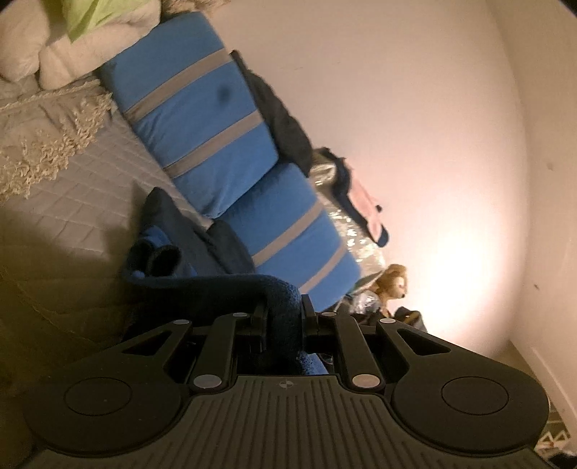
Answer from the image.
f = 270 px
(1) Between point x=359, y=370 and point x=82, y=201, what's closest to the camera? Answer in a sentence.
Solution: Of point x=359, y=370 and point x=82, y=201, the shallower in depth is point x=359, y=370.
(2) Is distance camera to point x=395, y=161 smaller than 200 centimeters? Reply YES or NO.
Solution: YES.
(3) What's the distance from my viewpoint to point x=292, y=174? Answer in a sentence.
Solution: Seen from the camera, point x=292, y=174 lies at a depth of 80.5 centimeters.
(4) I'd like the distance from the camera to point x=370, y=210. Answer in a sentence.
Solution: The camera sees point x=370, y=210 at a depth of 102.4 centimeters.
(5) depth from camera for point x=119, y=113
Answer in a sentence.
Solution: The depth at point x=119, y=113 is 50.5 centimeters.
